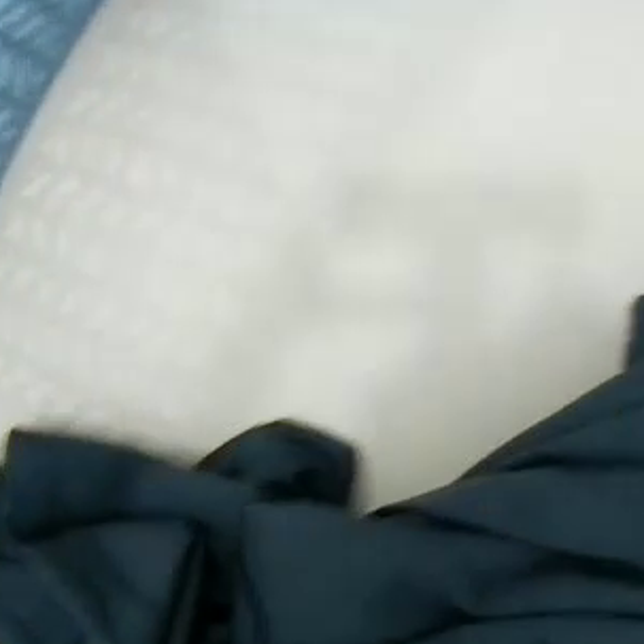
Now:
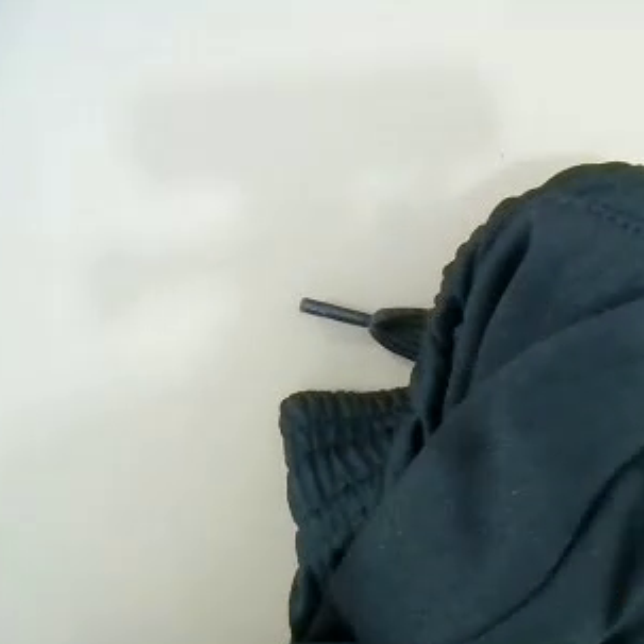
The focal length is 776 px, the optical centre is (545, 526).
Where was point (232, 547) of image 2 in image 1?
[561, 389]
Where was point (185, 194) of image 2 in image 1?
[608, 156]
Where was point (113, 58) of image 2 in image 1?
[581, 53]
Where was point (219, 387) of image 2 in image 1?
[593, 282]
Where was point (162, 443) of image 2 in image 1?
[541, 303]
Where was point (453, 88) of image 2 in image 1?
out of view
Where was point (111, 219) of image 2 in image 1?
[554, 152]
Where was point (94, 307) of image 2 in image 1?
[525, 200]
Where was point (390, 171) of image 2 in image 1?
out of view
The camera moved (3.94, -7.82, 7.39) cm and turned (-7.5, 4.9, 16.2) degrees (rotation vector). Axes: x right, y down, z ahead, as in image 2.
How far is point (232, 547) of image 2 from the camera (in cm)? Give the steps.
In image 1: (561, 389)
Lens distortion: too large to triangulate
Depth ~ 16.9 cm
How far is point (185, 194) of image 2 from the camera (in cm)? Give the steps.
In image 1: (608, 156)
Lens distortion: too large to triangulate
Depth ~ 14.2 cm
